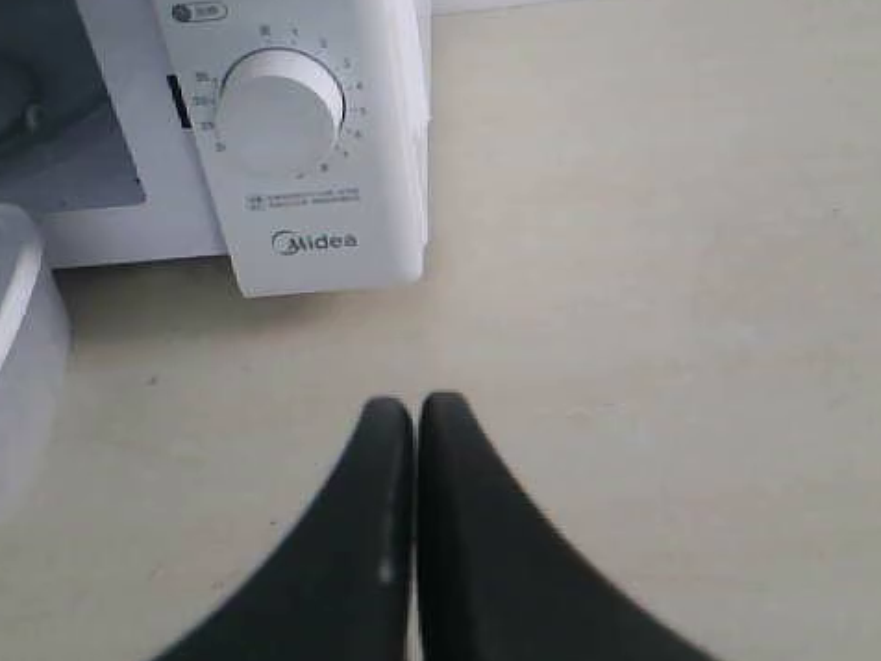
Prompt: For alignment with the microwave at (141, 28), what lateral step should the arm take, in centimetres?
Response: left by 9.9 centimetres

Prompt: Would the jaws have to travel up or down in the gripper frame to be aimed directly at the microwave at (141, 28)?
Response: up

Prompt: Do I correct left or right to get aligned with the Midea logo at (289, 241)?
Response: left

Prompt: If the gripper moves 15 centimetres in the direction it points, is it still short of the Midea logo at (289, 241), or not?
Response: yes

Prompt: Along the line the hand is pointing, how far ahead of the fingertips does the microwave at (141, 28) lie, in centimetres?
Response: approximately 23.8 centimetres

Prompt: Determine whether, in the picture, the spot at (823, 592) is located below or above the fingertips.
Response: below

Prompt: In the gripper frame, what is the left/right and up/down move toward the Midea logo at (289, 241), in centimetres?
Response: left by 5.0 centimetres; down by 6.2 centimetres

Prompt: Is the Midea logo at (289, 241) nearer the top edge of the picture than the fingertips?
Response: yes

